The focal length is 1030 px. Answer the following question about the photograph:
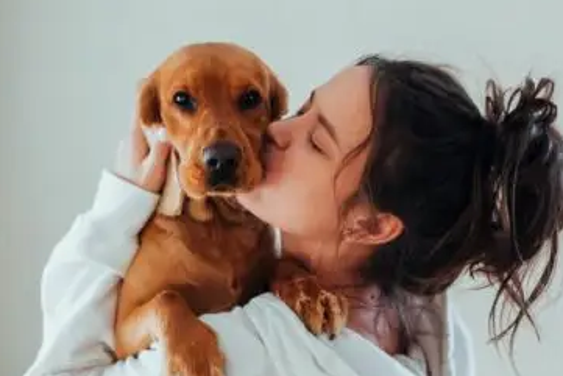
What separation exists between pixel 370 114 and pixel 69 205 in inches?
62.1

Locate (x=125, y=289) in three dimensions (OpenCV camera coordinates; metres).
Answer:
(-0.17, 0.11, 1.15)

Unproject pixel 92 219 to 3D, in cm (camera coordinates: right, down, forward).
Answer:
(-21, 4, 115)

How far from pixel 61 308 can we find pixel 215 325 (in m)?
0.20

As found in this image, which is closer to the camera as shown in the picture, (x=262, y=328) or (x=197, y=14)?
(x=262, y=328)

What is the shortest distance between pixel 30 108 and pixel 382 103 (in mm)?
1645

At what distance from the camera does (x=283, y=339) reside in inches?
40.1

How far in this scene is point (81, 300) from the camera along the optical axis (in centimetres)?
113

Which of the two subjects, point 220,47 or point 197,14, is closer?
point 220,47

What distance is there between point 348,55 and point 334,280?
3.98ft

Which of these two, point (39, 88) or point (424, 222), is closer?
point (424, 222)

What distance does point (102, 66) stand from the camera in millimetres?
2471

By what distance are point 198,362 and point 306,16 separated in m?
1.47

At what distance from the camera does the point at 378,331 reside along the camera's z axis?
1.14 m

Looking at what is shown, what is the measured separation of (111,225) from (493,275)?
43 cm

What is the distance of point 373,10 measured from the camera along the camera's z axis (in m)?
2.30

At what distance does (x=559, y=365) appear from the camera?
87.4 inches

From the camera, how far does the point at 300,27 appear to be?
2.33m

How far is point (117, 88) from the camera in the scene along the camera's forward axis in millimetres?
2452

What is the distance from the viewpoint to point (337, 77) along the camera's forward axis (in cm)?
113

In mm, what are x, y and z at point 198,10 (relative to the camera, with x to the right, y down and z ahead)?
(-193, -415, 2406)
